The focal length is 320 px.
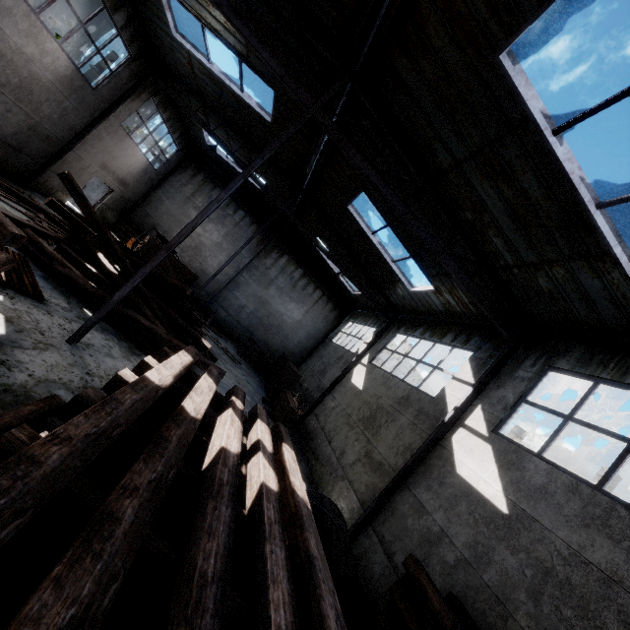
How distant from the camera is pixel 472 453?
23.7ft

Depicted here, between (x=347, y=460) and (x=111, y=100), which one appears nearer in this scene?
(x=347, y=460)

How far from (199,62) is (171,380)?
13319mm

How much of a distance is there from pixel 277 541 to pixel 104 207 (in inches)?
867

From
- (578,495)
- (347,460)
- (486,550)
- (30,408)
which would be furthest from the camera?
(347,460)

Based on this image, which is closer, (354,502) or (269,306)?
(354,502)

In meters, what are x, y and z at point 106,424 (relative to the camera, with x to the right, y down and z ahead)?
(-1.35, 0.71, 2.04)

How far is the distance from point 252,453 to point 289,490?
0.62 m

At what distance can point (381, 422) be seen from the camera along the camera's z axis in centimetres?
1074

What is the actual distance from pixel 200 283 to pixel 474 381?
18.8 metres

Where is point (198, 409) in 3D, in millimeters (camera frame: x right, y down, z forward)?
(-1228, 990, 3316)

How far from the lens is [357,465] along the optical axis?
10.0 m

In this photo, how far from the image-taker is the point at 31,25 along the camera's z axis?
9.17 meters

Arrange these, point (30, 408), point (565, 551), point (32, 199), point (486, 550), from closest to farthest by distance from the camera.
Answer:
point (30, 408) < point (565, 551) < point (486, 550) < point (32, 199)

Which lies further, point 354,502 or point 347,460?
point 347,460

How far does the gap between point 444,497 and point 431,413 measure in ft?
8.52

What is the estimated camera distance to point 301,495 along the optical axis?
3574mm

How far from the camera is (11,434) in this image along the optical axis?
68.8 inches

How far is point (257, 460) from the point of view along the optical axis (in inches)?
140

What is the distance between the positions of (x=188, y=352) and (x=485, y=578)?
6134 mm

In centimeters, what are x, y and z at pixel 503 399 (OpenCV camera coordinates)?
(460, 205, 769)

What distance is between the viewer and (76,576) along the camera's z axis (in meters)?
1.22

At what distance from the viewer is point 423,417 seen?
30.6 ft
